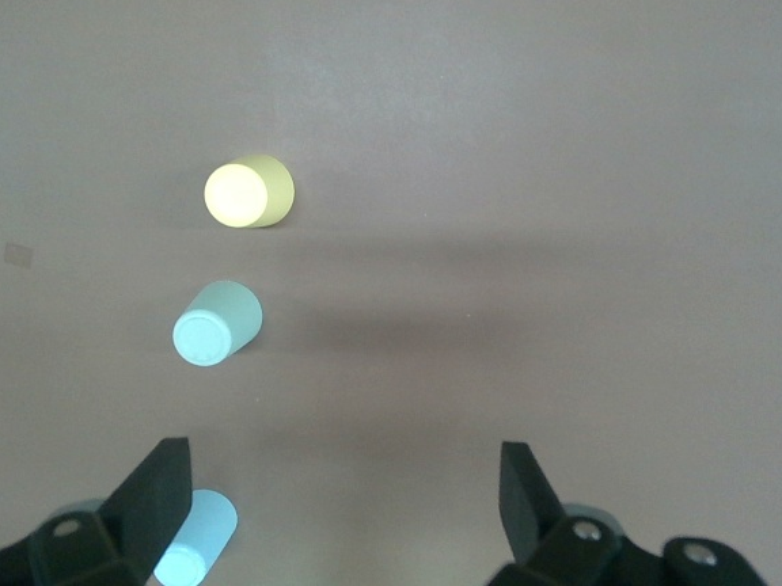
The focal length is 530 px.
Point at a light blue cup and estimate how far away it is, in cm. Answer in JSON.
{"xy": [221, 320], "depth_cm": 49.4}
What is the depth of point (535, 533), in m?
0.116
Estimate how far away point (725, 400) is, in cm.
58.2
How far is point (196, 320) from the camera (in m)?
0.491
